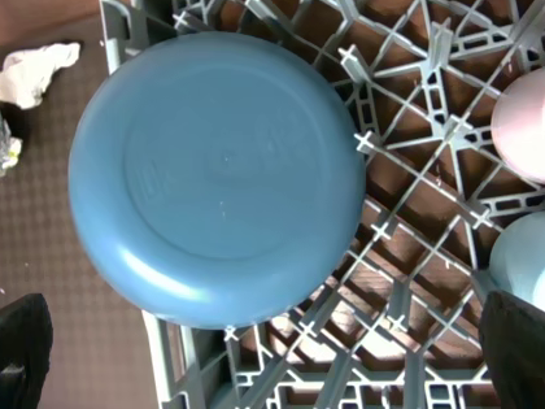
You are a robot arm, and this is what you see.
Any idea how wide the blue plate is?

0.181 m

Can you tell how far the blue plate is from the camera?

0.248 m

